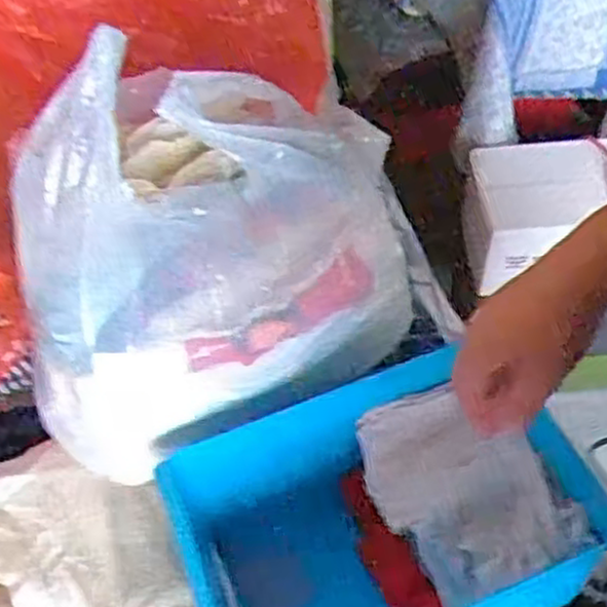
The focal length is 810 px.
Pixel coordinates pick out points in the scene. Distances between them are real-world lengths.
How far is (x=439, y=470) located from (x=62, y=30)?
0.57 meters

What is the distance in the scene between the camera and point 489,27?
1.07m

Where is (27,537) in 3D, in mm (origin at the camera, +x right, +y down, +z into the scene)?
(-205, 174, 609)

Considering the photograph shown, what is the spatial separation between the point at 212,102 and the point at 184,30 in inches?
9.33

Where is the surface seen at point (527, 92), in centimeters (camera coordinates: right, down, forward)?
(34.3, -32.2, 123.2)

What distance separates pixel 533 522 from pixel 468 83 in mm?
778

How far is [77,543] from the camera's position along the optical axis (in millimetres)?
612

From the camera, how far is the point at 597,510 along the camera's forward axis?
0.53m

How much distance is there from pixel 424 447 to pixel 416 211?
449 millimetres

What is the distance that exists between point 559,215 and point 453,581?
63.0 cm

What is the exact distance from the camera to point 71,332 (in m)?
0.56

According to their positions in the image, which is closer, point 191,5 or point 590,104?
point 191,5

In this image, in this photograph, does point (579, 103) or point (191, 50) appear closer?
point (191, 50)

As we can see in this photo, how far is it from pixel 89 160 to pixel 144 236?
0.06 metres

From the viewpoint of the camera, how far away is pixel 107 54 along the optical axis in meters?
0.53

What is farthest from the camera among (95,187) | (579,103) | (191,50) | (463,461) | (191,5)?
(579,103)

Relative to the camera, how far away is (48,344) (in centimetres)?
58.0

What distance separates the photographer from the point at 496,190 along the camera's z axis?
3.395 feet

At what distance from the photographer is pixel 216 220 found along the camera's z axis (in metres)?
0.56

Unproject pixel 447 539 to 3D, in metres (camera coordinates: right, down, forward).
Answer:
(0.102, 0.167, 0.566)

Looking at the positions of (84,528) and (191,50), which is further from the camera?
(191,50)

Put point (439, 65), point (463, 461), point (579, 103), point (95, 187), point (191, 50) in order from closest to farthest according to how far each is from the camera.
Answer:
point (95, 187) < point (463, 461) < point (191, 50) < point (439, 65) < point (579, 103)

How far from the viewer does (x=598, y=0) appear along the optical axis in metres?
1.16
